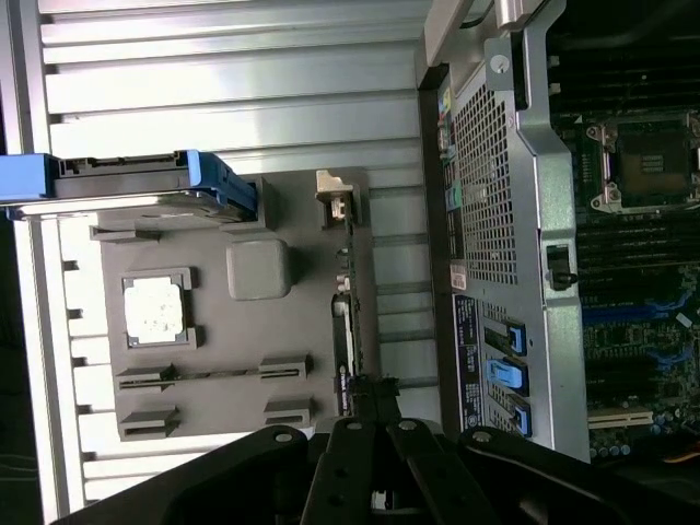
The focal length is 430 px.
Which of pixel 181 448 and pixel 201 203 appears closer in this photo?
pixel 201 203

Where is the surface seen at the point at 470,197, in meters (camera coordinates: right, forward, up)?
(0.079, 0.279, 0.046)

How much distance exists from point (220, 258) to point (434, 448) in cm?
28.2

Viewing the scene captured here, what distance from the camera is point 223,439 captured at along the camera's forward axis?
1.156ft

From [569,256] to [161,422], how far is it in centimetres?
30.0

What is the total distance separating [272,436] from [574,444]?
0.152 m

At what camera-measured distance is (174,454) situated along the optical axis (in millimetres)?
356

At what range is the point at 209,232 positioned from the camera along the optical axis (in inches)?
13.55

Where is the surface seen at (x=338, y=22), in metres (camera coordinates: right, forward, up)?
(-0.009, 0.349, 0.201)

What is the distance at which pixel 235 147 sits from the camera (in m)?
0.353

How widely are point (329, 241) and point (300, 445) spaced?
0.258 meters

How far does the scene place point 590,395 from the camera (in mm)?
341

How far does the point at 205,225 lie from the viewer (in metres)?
0.333

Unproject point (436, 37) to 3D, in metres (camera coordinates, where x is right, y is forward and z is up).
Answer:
(0.055, 0.268, 0.144)

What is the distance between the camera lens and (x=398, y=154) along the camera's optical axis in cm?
35.3

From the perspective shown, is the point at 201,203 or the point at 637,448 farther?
the point at 637,448

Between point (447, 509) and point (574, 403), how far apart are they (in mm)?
145

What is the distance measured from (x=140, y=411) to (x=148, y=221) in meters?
0.173

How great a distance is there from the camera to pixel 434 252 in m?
0.340

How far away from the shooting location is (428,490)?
78mm
